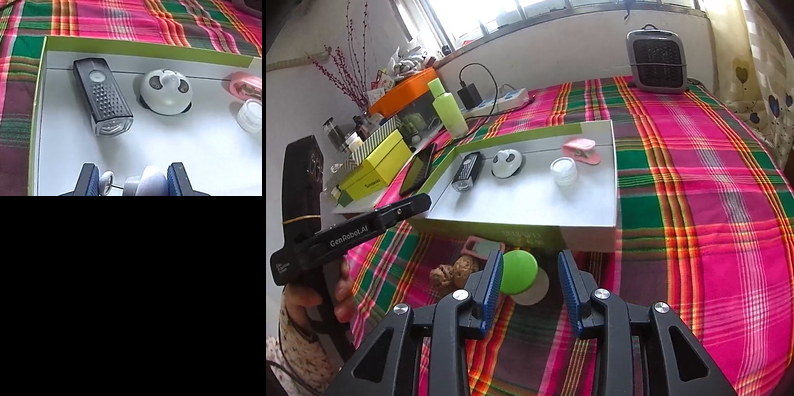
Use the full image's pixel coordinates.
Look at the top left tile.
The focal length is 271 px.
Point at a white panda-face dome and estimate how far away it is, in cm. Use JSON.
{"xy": [165, 94], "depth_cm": 21.6}
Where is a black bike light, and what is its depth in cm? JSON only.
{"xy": [104, 96], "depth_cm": 18.9}
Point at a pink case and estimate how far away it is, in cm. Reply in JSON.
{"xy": [250, 85], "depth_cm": 24.3}
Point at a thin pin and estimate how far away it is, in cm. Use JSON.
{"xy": [143, 193], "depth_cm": 10.7}
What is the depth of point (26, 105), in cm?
19.7
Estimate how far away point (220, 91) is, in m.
0.259
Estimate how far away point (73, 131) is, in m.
0.190
